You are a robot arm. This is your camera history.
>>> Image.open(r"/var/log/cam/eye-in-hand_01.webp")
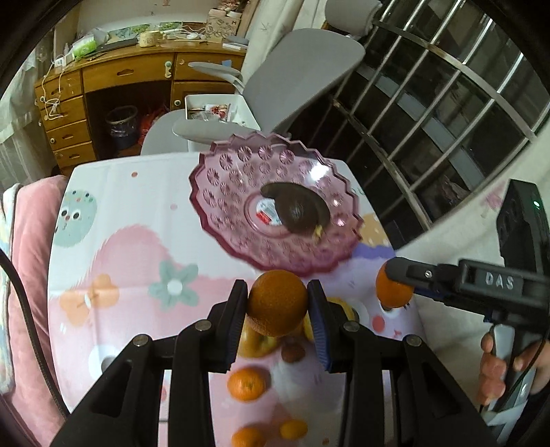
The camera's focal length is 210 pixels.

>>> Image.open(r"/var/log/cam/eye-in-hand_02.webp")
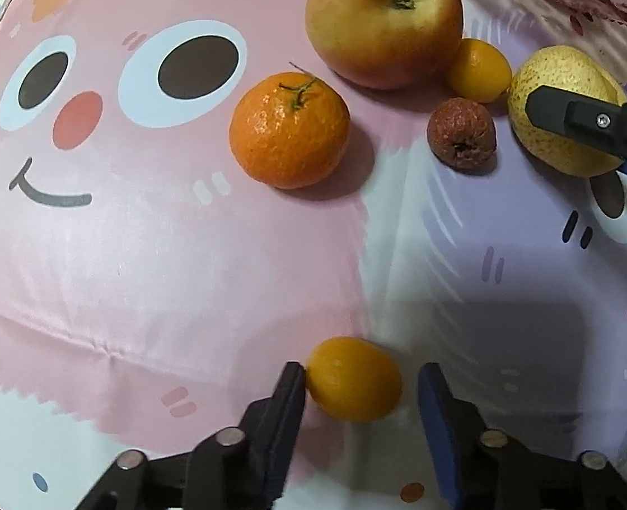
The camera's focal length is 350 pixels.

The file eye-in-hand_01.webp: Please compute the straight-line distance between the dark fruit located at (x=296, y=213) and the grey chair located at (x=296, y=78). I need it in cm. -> Around 45.5cm.
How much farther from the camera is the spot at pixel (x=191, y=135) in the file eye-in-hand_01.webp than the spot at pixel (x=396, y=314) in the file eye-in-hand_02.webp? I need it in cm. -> 23.9cm.
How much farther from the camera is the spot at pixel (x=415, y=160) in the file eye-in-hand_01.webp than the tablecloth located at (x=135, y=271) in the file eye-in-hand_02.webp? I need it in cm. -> 31.5cm.
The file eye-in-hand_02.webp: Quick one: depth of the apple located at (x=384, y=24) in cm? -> Around 10.3cm.
